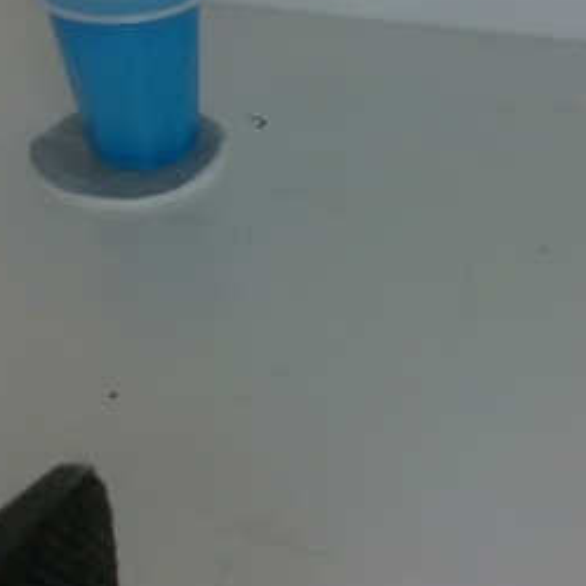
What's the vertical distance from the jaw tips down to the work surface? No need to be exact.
161 millimeters
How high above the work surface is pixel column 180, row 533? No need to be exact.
0 millimeters
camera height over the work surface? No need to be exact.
255 millimeters
